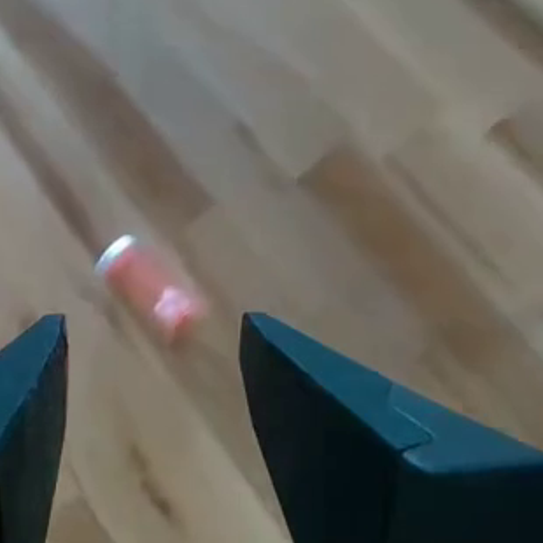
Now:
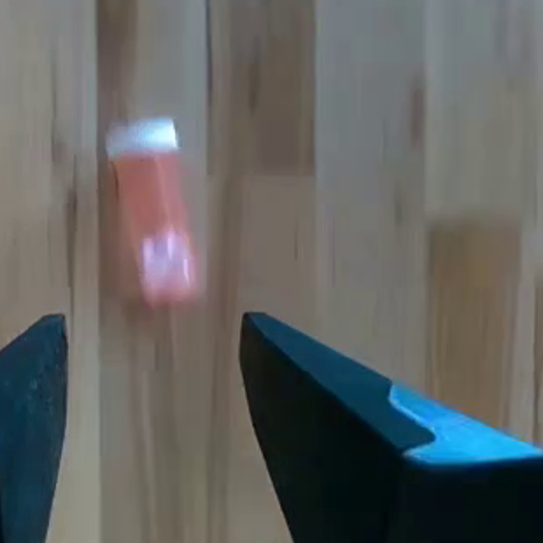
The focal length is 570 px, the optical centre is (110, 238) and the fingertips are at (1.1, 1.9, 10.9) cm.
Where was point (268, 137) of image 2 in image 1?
[180, 205]
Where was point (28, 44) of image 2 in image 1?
[39, 250]
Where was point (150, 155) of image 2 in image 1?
[128, 258]
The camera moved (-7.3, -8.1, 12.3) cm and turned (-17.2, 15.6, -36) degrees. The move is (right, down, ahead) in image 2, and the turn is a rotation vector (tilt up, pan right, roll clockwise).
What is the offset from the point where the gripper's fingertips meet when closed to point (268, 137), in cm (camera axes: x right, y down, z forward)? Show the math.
Match in image 1: (180, 205)
Lens distortion: small
With the camera's turn undone = (180, 205) rotated by (17.2, -15.6, 36) degrees = (94, 38)
Disparity in x = 94 − 268 = -174 px
Pixels from centre = 94 − 110 = -16 px
Depth = (focal length × move right − pixels from centre × move ahead) ÷ disparity = (570 × (-7.3) − (-16) × 12.3) ÷ (-174) = (-4161 − (-196.8)) ÷ (-174) = -3964.2 ÷ (-174) = 22.8 cm
Right of the camera = (x − centre x) × depth ÷ focal length = (268 − 110) × 22.8 ÷ 570 = 6.3 cm
Down from the camera = (y − centre y) × depth ÷ focal length = (137 − 238) × 22.8 ÷ 570 = -4.0 cm
From the fingertips = (right, down, depth) − fingertips = (6.3, -4.0, 22.8) − (1.1, 1.9, 10.9) = (5.2, -5.9, 11.9) cm
Between the fingers? no
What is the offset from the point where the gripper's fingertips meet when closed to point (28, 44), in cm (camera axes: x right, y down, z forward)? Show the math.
Match in image 1: (39, 250)
Lens distortion: small
With the camera's turn undone = (39, 250) rotated by (17.2, -15.6, 36) degrees = (-62, -23)
Disparity in x = -62 − 28 = -90 px
Pixels from centre = -62 − 110 = -172 px
Depth = (focal length × move right − pixels from centre × move ahead) ÷ disparity = (570 × (-7.3) − (-172) × 12.3) ÷ (-90) = (-4161 − (-2115.6)) ÷ (-90) = -2045.4 ÷ (-90) = 22.7 cm
Right of the camera = (x − centre x) × depth ÷ focal length = (28 − 110) × 22.7 ÷ 570 = -3.3 cm
Down from the camera = (y − centre y) × depth ÷ focal length = (44 − 238) × 22.7 ÷ 570 = -7.7 cm
From the fingertips = (right, down, depth) − fingertips = (-3.3, -7.7, 22.7) − (1.1, 1.9, 10.9) = (-4.4, -9.6, 11.8) cm
Between the fingers? no
